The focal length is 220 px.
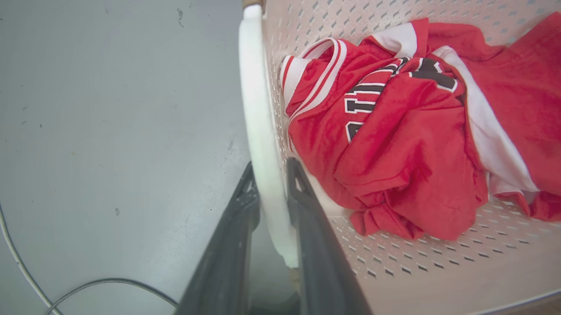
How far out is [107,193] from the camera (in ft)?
0.967

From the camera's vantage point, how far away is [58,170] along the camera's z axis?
0.294 meters

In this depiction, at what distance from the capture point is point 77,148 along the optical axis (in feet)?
0.965

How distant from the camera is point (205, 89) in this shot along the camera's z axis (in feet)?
0.918

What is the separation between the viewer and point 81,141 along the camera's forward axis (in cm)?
29.4

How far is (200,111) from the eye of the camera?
11.09 inches

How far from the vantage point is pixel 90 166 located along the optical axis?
29.5 centimetres
